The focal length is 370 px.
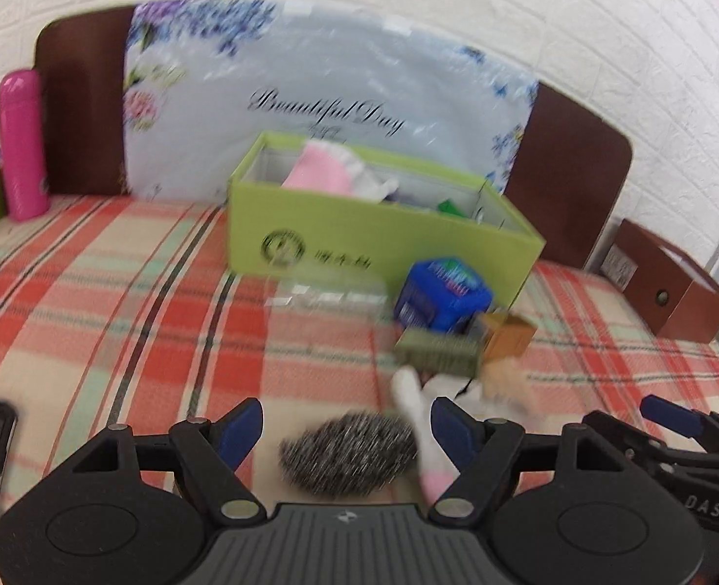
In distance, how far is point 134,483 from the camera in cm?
5.7

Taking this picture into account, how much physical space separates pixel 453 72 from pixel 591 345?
0.348m

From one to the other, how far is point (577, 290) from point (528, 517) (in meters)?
0.478

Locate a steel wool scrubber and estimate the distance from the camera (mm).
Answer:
(348, 454), 172 mm

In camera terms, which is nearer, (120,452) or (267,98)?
(120,452)

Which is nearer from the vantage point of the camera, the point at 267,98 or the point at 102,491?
the point at 102,491

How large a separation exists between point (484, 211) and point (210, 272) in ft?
1.033

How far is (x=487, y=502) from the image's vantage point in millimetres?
59

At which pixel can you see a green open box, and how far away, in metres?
(351, 227), 0.284 metres

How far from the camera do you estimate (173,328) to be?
242mm

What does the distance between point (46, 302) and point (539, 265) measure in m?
0.574

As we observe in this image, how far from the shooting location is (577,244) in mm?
500

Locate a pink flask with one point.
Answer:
(20, 145)

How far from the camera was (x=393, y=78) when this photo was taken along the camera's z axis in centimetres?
35.0

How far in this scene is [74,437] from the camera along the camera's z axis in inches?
6.04

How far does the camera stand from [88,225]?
1.036 feet

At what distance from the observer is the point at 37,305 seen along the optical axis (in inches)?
8.40

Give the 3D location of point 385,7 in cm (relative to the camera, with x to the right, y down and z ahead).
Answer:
(3.2, -32.2, 31.7)

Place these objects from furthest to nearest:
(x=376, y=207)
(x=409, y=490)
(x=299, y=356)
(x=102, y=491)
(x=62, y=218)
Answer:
(x=62, y=218) > (x=376, y=207) > (x=299, y=356) > (x=409, y=490) > (x=102, y=491)

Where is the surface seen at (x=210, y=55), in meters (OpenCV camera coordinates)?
(-0.157, -0.260, 0.307)

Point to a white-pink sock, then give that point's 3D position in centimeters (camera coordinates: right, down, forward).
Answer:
(417, 424), at (3.4, 7.6, 20.1)

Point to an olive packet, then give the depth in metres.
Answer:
[438,353], 0.250 metres

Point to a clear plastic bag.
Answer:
[324,293]
